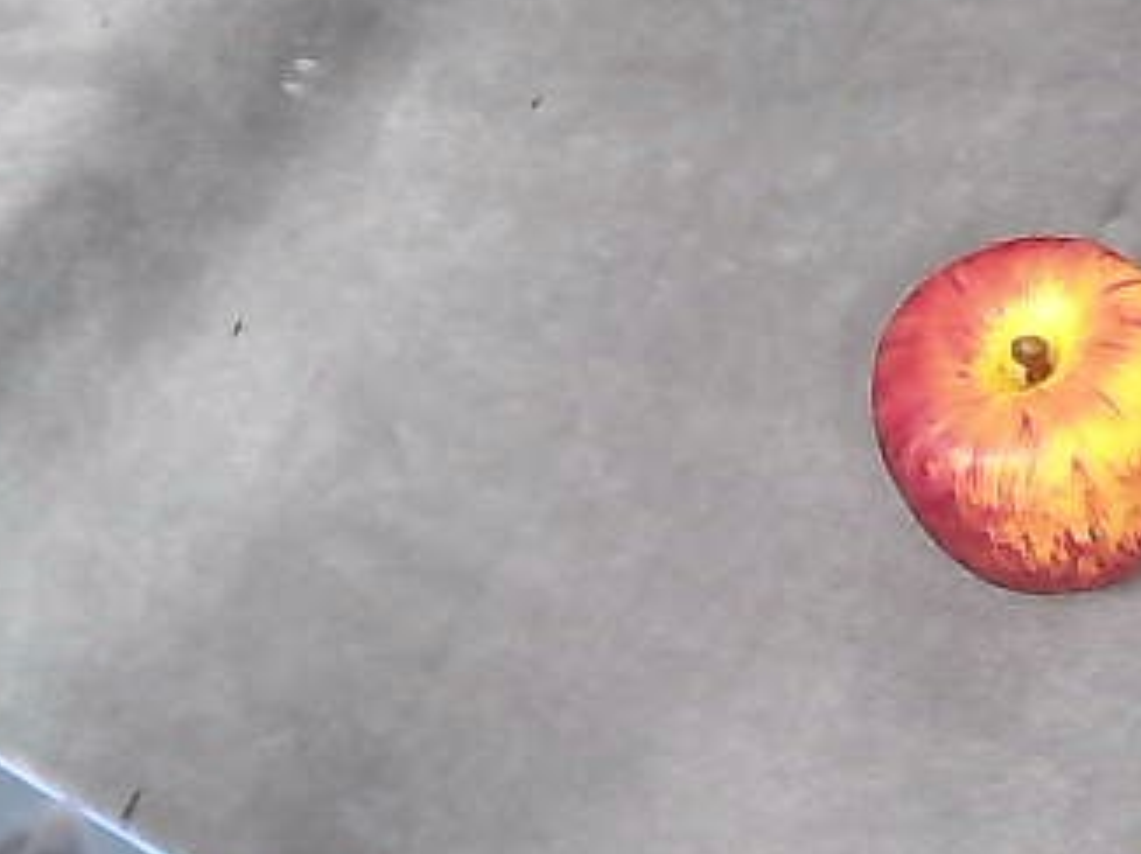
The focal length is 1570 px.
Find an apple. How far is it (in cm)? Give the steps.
Pixel: (1044, 407)
Edge pixels: (967, 253), (1128, 576)
Size in pixels = sqrt((1128 - 967)**2 + (576 - 253)**2) = 361 px
True size ~ 7.7 cm
Depth = focal length * true size / size in pixels = 1570 * 7.7 / 361 = 33.5 cm
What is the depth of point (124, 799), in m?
0.456
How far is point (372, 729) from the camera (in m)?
0.430
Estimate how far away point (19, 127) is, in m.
0.612
